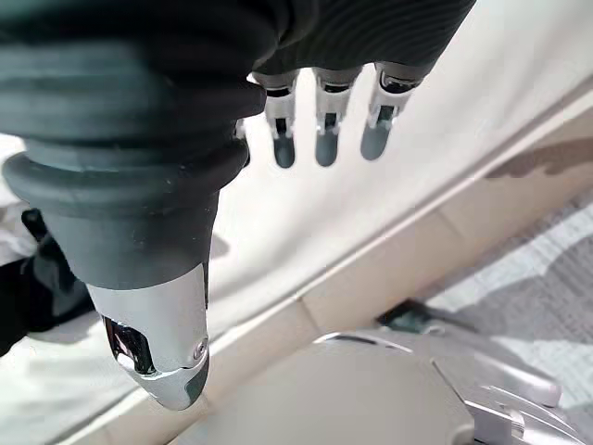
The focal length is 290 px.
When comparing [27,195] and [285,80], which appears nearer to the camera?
[27,195]

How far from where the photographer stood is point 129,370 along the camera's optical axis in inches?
3.22

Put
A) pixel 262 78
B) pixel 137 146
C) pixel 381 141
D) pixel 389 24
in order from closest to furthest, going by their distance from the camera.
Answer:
pixel 137 146 → pixel 389 24 → pixel 262 78 → pixel 381 141

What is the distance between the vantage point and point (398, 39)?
0.08 meters

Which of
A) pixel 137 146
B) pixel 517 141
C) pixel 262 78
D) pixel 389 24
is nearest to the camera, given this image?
pixel 137 146

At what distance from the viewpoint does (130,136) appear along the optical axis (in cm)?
4.5

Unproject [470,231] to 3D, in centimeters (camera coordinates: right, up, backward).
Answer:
(24.3, 0.8, -38.4)

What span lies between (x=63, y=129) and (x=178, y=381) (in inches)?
2.87

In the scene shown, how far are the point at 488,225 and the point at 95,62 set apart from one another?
0.45 m

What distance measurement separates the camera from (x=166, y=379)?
85mm

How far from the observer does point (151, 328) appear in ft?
0.24

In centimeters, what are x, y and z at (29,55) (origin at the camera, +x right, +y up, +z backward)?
(-3.5, 2.5, -4.0)

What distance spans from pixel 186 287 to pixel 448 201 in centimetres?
39.0

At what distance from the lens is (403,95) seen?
0.12m

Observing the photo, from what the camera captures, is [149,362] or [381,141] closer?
[149,362]

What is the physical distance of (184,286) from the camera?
0.236ft

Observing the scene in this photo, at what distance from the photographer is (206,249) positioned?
7.3 cm

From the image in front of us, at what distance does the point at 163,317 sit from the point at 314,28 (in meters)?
0.08

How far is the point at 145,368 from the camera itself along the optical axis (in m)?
0.08

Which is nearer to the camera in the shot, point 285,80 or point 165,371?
point 165,371

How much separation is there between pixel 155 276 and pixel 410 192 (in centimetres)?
32.5

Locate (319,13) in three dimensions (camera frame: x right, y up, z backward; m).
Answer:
(0.008, 0.050, -0.066)
